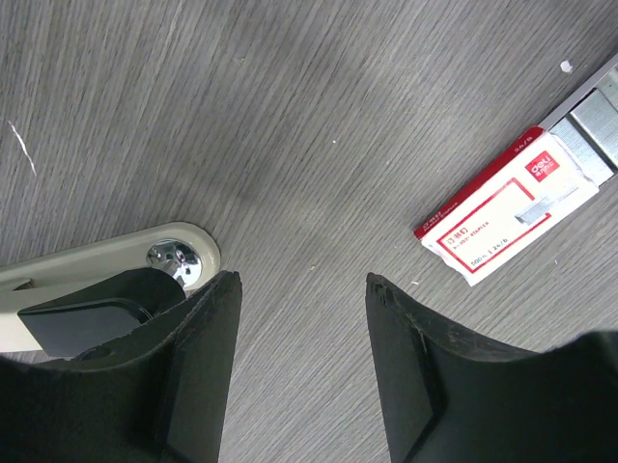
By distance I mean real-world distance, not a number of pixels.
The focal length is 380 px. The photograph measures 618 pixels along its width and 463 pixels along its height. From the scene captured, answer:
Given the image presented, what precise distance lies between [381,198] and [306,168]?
0.125 feet

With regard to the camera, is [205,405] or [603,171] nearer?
[205,405]

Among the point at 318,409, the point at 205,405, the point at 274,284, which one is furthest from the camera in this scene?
the point at 318,409

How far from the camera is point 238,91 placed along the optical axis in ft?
0.53

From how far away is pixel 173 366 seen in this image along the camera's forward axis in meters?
0.08

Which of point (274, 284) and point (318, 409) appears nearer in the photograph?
point (274, 284)

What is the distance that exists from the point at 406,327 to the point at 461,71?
0.11 m

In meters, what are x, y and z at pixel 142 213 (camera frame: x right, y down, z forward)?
(-0.084, -0.010, 0.190)

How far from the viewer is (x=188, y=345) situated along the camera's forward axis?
86 millimetres

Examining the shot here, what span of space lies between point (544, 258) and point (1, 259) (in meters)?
0.29

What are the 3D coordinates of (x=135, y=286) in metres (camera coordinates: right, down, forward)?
(-0.069, 0.021, 0.149)

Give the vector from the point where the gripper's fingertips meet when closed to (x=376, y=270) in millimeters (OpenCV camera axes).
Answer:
(38, 1, 47)

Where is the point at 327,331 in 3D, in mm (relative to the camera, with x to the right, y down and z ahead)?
(10, 56, 216)

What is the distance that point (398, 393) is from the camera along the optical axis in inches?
3.87

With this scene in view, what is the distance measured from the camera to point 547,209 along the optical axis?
0.16 meters

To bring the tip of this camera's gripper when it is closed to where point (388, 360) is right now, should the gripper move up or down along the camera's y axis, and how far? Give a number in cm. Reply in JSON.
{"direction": "down", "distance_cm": 1.8}

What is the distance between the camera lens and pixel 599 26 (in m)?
0.14

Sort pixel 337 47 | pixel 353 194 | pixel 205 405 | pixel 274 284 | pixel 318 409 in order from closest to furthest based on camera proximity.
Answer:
pixel 205 405
pixel 337 47
pixel 353 194
pixel 274 284
pixel 318 409

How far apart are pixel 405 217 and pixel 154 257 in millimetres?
126

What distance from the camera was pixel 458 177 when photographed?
0.17 m

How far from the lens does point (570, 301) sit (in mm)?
198

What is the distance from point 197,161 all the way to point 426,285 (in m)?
0.13

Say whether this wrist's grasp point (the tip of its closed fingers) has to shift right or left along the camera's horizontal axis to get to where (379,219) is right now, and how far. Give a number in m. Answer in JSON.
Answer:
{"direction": "right", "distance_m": 0.037}

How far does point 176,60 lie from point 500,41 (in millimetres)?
130

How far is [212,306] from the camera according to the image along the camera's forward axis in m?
0.11

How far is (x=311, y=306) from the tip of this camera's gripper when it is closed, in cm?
6.4

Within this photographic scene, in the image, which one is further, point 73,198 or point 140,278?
point 73,198
